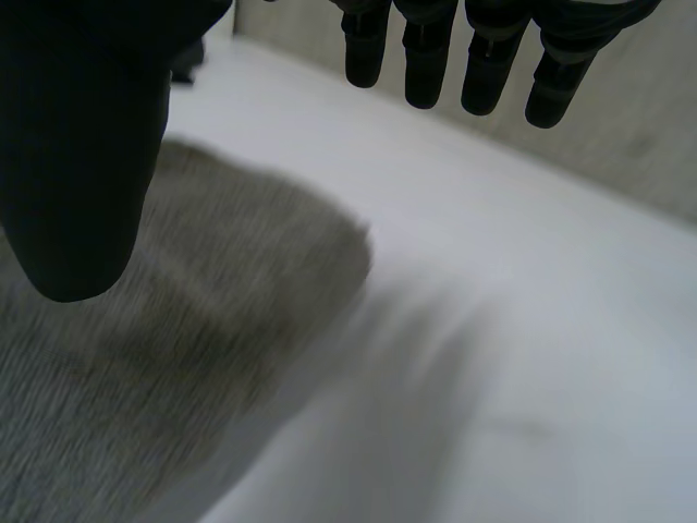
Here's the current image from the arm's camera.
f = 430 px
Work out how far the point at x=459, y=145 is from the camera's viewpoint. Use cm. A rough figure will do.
60 cm.
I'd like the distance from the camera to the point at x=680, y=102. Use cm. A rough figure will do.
52 cm.
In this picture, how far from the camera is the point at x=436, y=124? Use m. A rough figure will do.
0.68 m.
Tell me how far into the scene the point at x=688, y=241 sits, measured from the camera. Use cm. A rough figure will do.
51 cm.
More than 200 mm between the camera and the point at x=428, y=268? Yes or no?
Yes.
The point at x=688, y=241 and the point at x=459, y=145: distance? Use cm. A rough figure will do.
30 cm.
